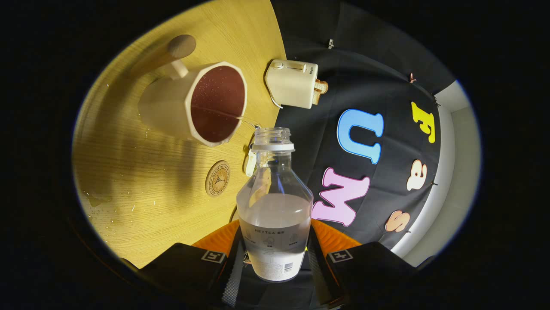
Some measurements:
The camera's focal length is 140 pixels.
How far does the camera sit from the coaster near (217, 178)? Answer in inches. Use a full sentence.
The estimated depth of the coaster near (217, 178) from the camera is 10.9 inches.
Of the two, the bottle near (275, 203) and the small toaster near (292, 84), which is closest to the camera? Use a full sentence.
Between the bottle near (275, 203) and the small toaster near (292, 84), the one closer to the camera is the bottle.
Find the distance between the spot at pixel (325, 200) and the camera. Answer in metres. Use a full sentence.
In this image, the depth of the spot at pixel (325, 200) is roughly 0.712 metres.
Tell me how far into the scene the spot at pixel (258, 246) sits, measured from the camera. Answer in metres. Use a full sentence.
Along the camera's viewing axis, the spot at pixel (258, 246) is 0.093 metres out.
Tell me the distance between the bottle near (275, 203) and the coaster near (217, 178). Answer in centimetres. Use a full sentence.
The actual distance between the bottle near (275, 203) and the coaster near (217, 178) is close to 22.4 centimetres.
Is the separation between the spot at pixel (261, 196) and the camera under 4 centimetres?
Nope
